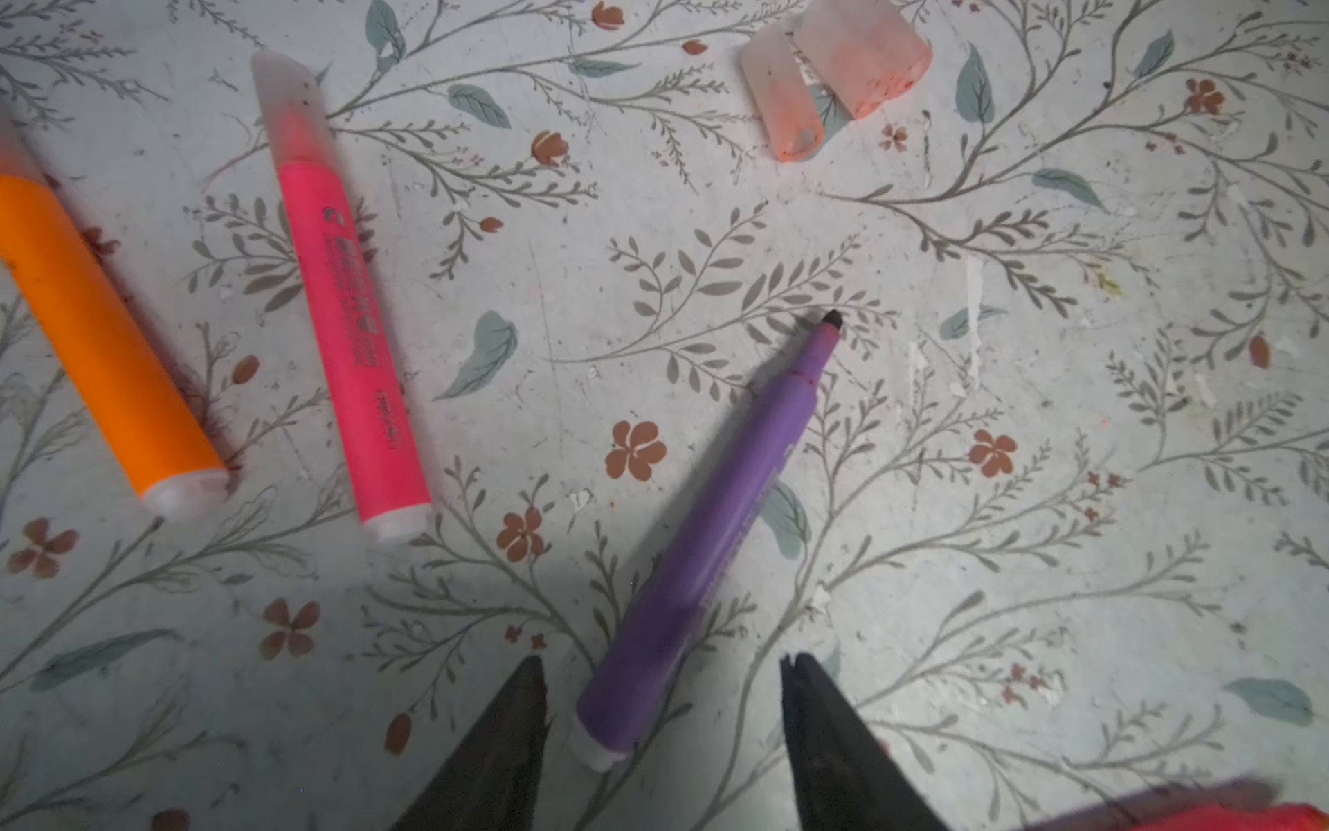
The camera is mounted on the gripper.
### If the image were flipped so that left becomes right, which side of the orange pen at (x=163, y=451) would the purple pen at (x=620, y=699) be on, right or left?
Left

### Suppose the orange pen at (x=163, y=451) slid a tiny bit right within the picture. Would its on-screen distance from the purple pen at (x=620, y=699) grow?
No

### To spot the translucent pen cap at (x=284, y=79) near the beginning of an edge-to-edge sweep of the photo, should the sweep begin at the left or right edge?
Left

